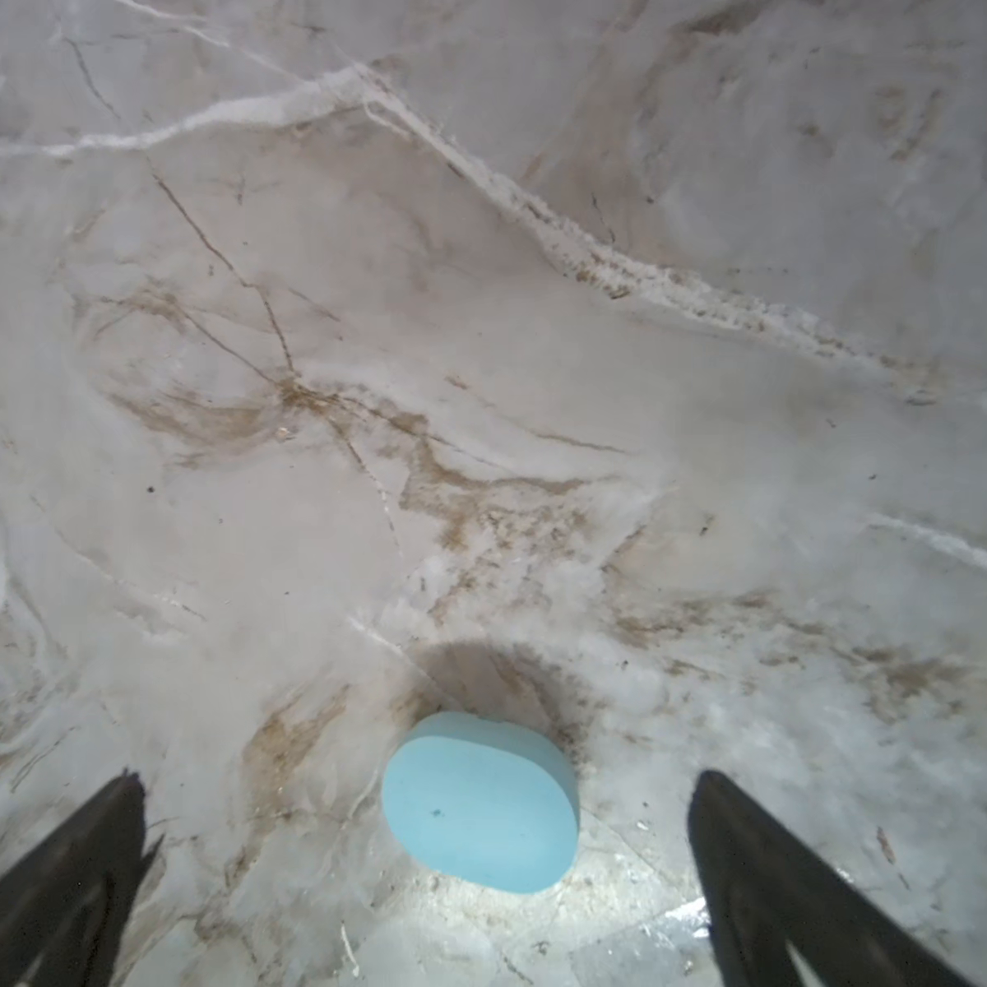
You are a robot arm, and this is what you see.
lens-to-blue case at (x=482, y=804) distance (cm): 16
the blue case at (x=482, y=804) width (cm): 6
